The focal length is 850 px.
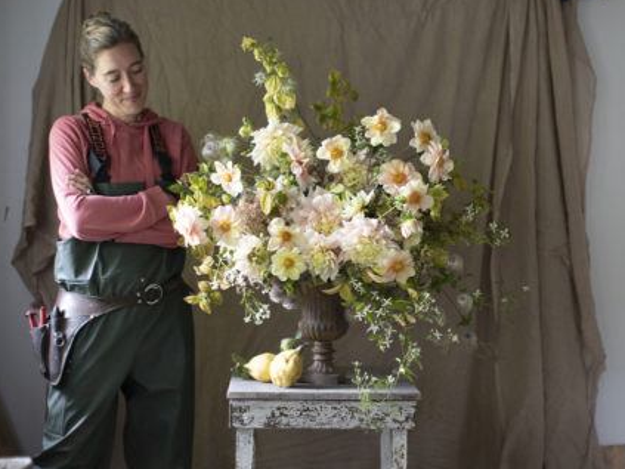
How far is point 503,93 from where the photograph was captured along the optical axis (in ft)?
10.6

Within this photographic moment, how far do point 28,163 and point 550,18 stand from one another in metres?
2.00

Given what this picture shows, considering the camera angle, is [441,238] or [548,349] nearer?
[441,238]

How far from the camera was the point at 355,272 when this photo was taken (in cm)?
234

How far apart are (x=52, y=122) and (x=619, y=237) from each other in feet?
7.28

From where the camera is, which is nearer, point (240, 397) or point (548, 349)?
point (240, 397)

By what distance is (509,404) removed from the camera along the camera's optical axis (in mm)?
3227

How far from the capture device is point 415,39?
3.22 meters

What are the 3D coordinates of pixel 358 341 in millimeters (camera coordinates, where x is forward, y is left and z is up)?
(3236, -175, -405)

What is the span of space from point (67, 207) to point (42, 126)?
787 mm

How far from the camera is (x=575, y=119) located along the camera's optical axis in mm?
3253

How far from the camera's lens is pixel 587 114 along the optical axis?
128 inches

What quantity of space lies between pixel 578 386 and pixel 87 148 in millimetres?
1993

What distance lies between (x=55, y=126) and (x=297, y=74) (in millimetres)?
962

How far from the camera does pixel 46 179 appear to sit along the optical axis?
3162mm

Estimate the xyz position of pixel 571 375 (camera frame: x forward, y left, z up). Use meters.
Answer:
(3.23, -0.99, -0.54)

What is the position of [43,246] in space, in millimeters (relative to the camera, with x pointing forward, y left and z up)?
(3176, 986, -44)

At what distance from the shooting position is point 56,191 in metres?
2.57

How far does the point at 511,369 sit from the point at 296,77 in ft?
4.52

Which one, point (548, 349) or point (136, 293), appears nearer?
point (136, 293)

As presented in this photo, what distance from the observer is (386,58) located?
10.6ft
